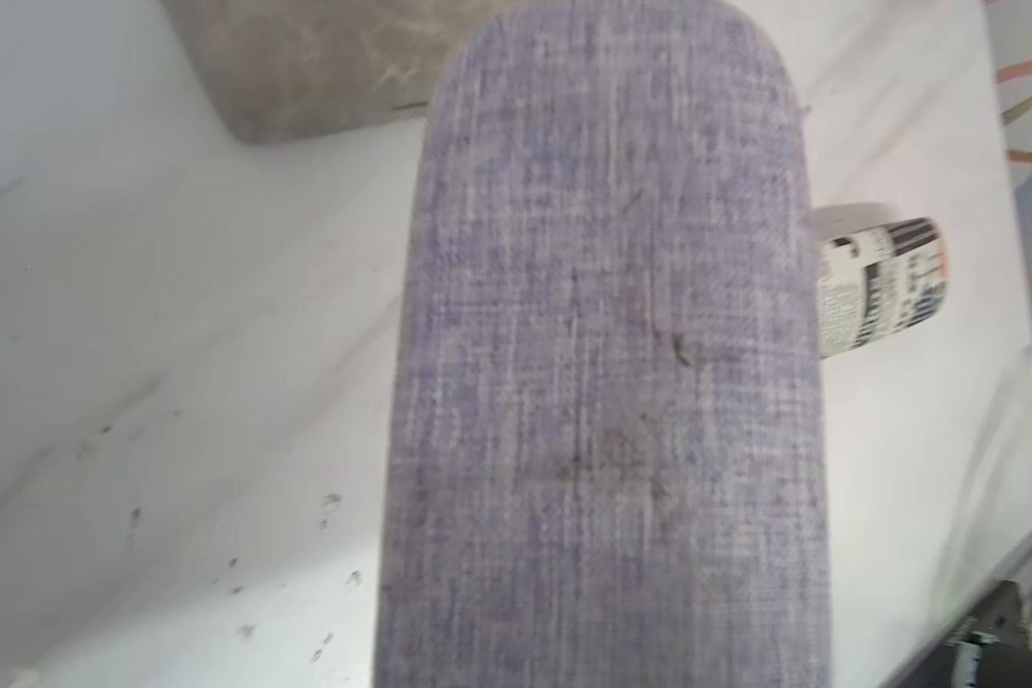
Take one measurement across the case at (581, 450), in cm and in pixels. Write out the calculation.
Actual span ≈ 5.7 cm
Edges: (389, 450), (823, 452)
Span in pixels = sqrt((823 - 389)^2 + (452 - 450)^2) = 434 px
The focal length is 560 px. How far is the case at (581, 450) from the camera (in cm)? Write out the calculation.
Depth = focal length * actual span / span in pixels = 560 * 5.7 / 434 = 7.4 cm
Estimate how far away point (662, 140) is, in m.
0.074
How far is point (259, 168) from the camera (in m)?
0.168
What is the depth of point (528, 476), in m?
0.068
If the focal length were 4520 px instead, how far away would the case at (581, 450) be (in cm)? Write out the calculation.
Depth = focal length * actual span / span in pixels = 4520 * 5.7 / 434 = 59.4 cm
